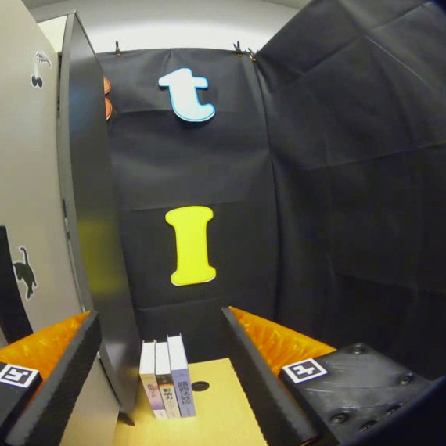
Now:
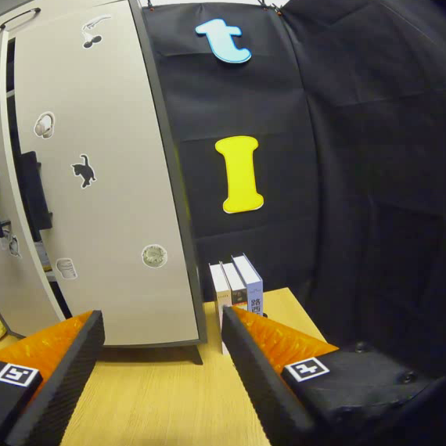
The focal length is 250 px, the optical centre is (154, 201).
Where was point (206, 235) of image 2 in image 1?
[152, 305]
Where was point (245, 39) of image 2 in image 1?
[211, 92]
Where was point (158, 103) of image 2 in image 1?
[71, 193]
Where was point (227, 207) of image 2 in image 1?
[175, 280]
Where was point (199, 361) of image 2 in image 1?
[131, 430]
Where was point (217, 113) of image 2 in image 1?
[172, 180]
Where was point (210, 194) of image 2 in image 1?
[157, 266]
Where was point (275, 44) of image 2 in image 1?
[243, 97]
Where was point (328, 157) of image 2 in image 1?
[290, 225]
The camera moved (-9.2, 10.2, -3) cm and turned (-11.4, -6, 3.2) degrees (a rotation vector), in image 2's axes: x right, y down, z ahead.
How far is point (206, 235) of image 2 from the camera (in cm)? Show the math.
Match in image 1: (152, 305)
Lens distortion: too large to triangulate
Depth by eye ≈ 82.2 cm
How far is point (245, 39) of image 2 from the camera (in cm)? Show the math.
Match in image 1: (211, 92)
Lens distortion: too large to triangulate
Depth by eye ≈ 76.2 cm
